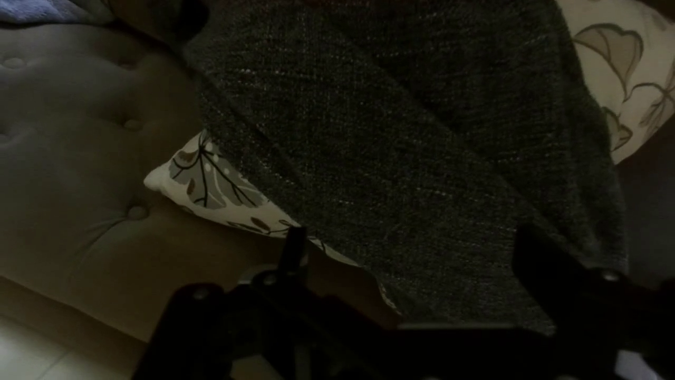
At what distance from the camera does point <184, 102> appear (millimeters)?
about 509 mm
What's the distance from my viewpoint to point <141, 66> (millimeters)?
about 527 mm
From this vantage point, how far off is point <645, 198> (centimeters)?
about 49.8 cm
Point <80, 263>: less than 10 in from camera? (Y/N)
N
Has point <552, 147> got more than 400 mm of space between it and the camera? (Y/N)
N
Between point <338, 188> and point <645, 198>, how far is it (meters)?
about 0.454 m
